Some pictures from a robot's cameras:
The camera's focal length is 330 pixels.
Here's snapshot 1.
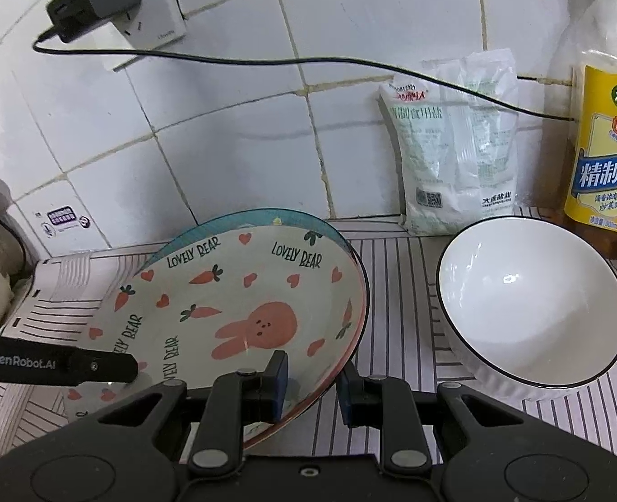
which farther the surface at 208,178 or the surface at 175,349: The surface at 208,178.
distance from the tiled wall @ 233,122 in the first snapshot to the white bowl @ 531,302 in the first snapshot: 0.276 metres.
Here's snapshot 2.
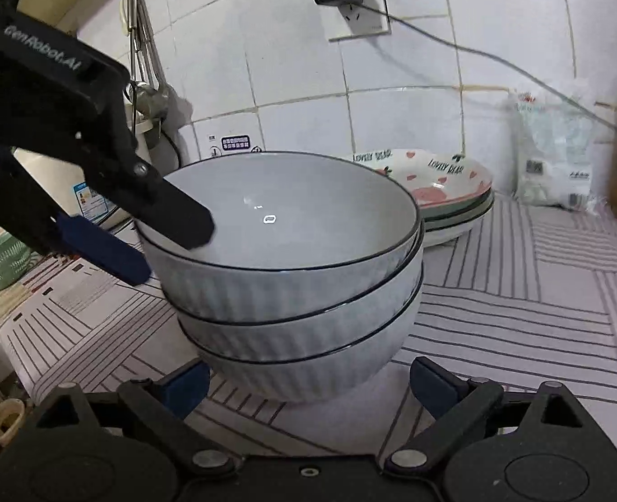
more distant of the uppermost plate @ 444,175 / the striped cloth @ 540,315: The uppermost plate.
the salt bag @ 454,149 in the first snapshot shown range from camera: 0.217 metres.
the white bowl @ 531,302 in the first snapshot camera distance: 0.189 metres.
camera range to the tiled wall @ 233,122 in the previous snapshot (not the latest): 0.280 metres.
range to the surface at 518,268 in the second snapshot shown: 0.223 metres.
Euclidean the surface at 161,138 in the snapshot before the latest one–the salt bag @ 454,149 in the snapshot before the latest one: 0.259 metres.
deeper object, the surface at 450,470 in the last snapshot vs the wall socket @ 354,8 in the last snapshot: The wall socket @ 354,8 in the last snapshot.
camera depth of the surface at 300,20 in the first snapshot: 0.214 metres.
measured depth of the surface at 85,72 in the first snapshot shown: 0.242 metres.
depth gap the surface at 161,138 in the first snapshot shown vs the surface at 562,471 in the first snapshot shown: 0.254 metres.
